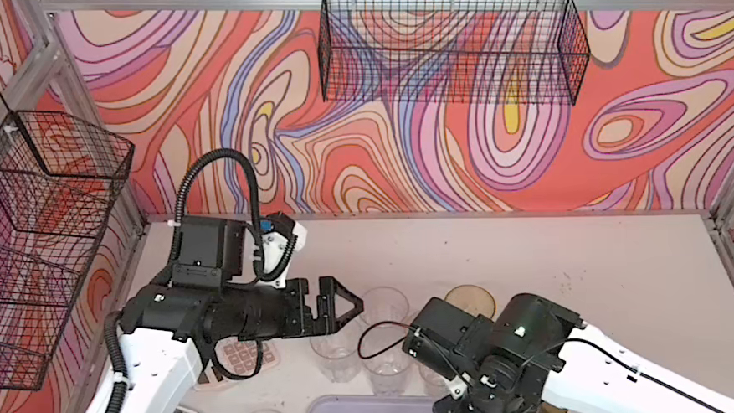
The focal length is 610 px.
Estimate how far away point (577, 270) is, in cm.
114.8
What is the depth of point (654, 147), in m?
1.15
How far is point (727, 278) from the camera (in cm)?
114.7
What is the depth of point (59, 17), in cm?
93.7
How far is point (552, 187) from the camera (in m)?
1.22
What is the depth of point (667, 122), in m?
1.11
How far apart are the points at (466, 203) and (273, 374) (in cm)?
53.0
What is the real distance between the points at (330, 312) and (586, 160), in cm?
70.2
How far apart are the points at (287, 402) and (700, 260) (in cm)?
82.1
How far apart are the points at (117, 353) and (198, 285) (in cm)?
12.1
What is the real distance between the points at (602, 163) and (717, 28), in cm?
29.8
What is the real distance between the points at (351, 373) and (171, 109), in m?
0.56
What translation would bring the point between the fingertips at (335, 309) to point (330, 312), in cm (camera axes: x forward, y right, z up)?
-9.5, 0.5, 0.1
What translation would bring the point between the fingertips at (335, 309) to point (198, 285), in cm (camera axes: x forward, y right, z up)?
-18.0, -11.4, 3.4
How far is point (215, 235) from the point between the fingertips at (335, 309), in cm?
22.2
